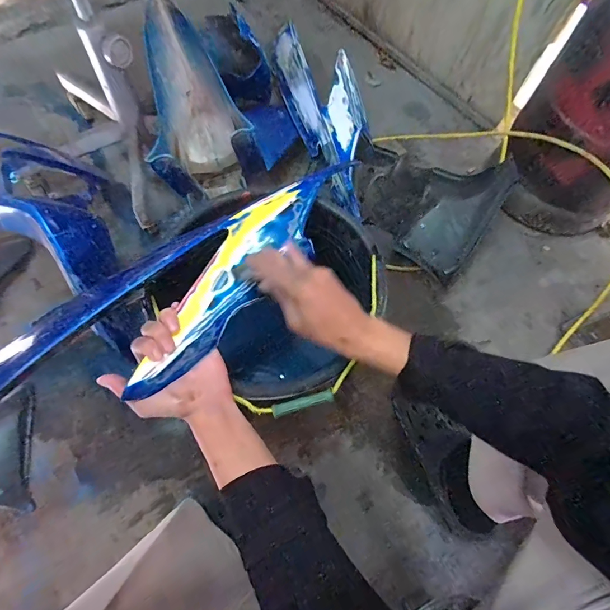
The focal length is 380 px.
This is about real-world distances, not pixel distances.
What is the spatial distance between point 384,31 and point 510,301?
94.2cm

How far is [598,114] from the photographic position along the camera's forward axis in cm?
66.0

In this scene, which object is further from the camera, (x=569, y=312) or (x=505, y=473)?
(x=569, y=312)

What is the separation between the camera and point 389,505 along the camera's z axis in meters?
0.667

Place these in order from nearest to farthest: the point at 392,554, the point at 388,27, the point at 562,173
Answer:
the point at 392,554 → the point at 562,173 → the point at 388,27

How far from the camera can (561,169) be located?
763 mm

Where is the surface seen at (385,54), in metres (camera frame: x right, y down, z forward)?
(0.249, -0.772, 1.171)

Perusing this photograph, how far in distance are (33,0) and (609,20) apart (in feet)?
5.167

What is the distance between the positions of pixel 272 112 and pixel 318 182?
1.527ft

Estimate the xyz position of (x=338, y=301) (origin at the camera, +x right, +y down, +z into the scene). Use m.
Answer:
(0.038, -0.003, 0.424)

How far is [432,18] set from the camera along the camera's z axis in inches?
42.32

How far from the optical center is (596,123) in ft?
2.203

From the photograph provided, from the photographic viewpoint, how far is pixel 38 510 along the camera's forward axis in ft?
2.104

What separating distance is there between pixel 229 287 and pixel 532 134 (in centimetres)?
71.0

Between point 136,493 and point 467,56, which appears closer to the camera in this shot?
point 136,493

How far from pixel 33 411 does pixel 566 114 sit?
111.3 centimetres

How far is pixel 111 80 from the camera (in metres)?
0.770

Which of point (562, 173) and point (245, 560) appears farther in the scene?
point (562, 173)

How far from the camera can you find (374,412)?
70.7 cm

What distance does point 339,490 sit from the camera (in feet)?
2.221

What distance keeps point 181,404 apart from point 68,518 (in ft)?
1.442

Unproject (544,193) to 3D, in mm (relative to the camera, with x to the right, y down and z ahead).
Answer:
(520, -243, 827)

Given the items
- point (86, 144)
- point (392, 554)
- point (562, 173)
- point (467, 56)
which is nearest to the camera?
point (392, 554)
